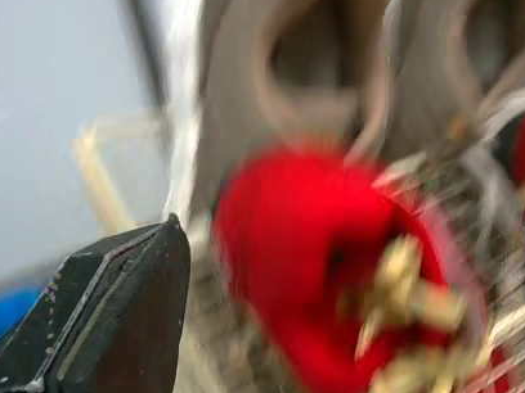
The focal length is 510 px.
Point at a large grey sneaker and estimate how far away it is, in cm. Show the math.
Location: (295, 71)
Edge pixels: (202, 61), (387, 72)
Size in pixels = sqrt((387 - 202)^2 + (72 - 61)^2) = 185 px
Physical size ≈ 7.7 cm
Depth = focal length * physical size / size in pixels = 510 * 7.7 / 185 = 21.2 cm
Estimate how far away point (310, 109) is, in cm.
20.0
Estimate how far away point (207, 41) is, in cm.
18.8
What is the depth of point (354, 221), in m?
0.13
